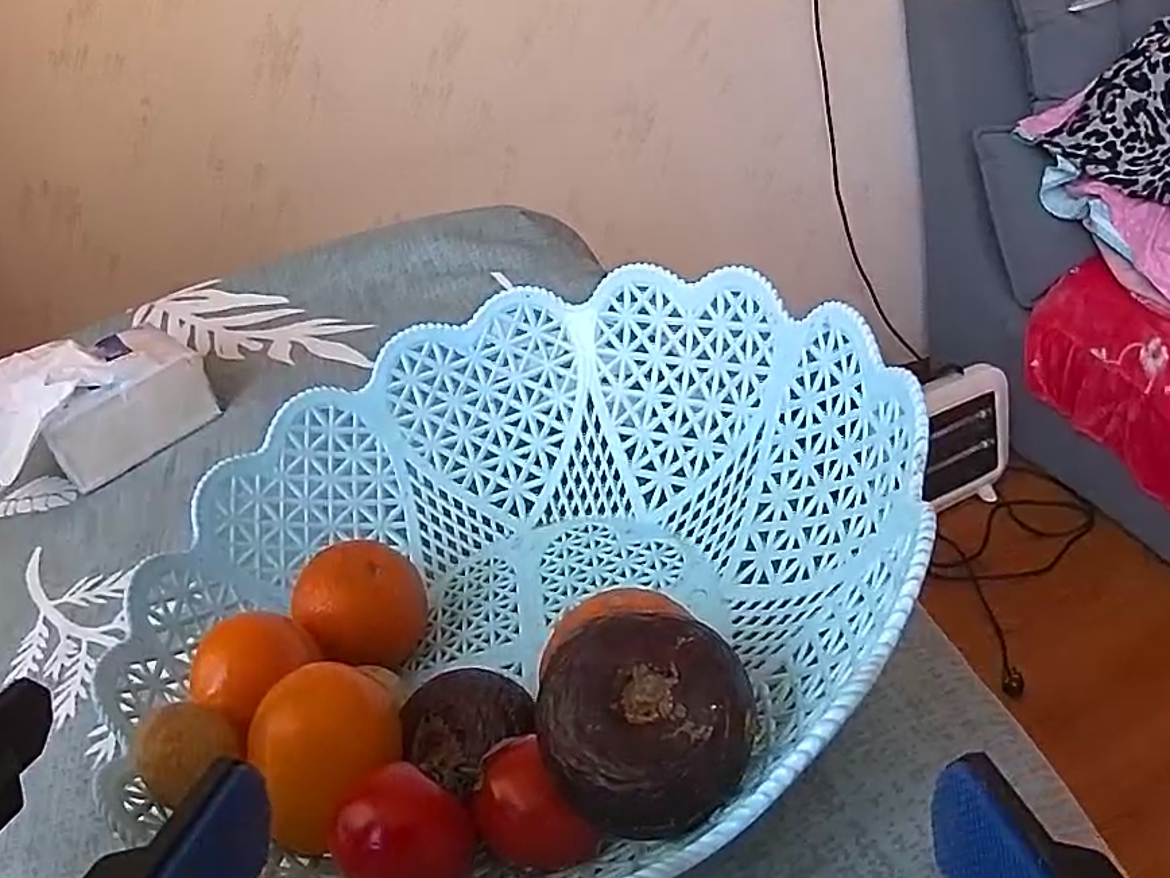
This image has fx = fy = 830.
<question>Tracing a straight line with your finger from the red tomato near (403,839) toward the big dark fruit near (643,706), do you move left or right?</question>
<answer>right</answer>
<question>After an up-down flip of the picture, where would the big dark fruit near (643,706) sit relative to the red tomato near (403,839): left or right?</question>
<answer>right</answer>
